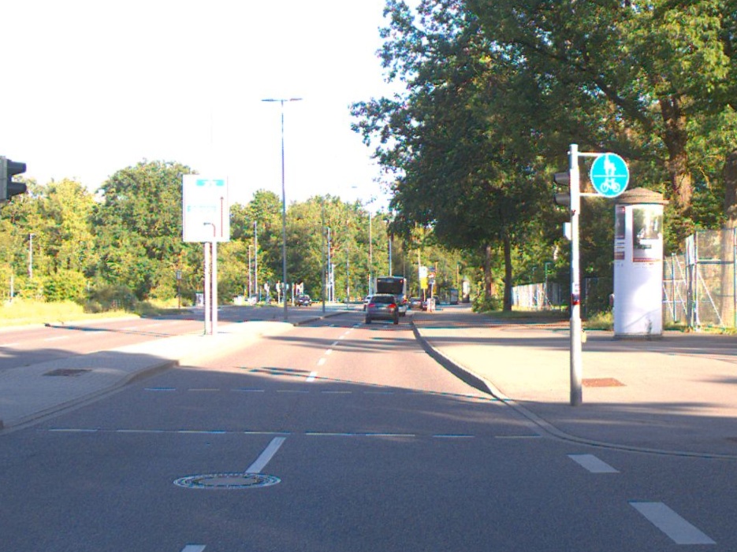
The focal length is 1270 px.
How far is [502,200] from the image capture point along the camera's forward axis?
7078cm

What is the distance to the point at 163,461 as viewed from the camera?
456 inches

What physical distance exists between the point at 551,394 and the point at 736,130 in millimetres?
24181

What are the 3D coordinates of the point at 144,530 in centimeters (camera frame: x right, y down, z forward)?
(-143, 156, 821)

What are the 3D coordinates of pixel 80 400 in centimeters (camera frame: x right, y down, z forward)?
(-413, 170, 1840)

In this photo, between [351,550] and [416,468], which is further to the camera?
[416,468]

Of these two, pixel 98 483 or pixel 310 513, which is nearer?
pixel 310 513

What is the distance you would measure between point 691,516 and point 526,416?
800cm

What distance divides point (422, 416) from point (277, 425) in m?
2.41

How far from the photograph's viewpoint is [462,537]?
7.94m

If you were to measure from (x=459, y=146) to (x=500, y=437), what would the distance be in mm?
55305

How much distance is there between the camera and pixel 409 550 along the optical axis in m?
7.52

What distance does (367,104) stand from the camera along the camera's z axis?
2912 inches

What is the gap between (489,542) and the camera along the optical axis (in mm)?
7702

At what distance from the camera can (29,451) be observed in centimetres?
1222

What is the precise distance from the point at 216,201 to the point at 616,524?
115 ft

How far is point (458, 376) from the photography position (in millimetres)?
25326

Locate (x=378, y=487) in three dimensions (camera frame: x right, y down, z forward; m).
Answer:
(0.08, 1.57, 9.90)

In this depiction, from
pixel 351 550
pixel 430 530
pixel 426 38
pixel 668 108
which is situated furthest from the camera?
pixel 426 38

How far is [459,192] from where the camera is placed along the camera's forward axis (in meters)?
67.0

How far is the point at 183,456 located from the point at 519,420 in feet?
17.8

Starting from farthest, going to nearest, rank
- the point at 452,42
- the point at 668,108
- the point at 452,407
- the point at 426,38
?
the point at 426,38 > the point at 452,42 > the point at 668,108 > the point at 452,407

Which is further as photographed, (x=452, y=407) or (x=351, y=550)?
(x=452, y=407)
